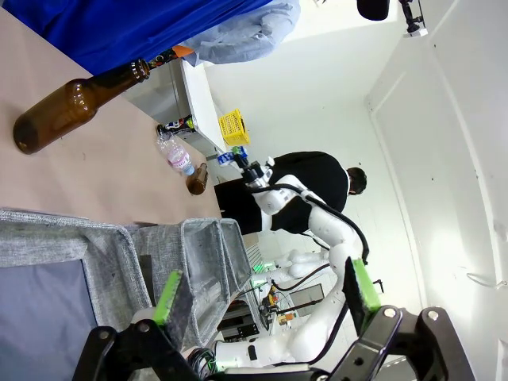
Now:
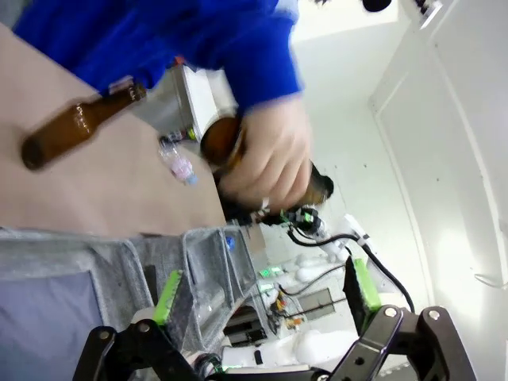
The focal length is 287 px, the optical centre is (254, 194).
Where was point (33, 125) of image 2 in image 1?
[26, 105]
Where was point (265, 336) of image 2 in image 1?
[257, 332]
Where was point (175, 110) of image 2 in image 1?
[172, 104]
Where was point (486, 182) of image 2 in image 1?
[481, 183]
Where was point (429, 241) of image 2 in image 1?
[422, 240]
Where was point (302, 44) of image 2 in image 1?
[300, 41]
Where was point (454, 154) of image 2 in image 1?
[450, 153]
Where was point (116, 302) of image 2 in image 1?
[109, 294]
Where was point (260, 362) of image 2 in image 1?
[254, 357]
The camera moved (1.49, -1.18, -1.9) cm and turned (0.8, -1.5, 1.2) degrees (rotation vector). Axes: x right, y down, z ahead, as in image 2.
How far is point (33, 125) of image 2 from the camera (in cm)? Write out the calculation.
Same point in image 1: (26, 105)
Lens distortion: too large to triangulate
Depth ≈ 31.9 cm
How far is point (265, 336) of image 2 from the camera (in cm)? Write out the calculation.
Same point in image 1: (257, 332)
Lens distortion: too large to triangulate
Depth ≈ 202.7 cm
